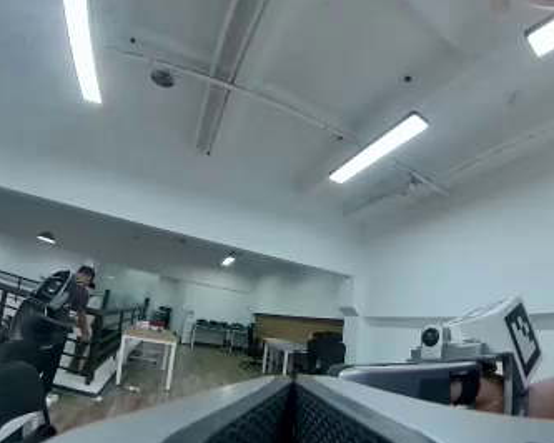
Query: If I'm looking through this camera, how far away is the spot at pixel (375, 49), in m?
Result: 1.913 m
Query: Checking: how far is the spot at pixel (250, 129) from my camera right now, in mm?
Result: 3146 mm
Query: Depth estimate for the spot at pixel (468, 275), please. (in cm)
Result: 229.8 cm
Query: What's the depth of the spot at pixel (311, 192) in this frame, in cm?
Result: 389.0 cm
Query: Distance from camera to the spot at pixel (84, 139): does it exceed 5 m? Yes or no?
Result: no
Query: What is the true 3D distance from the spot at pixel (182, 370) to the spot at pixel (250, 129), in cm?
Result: 442.7 cm
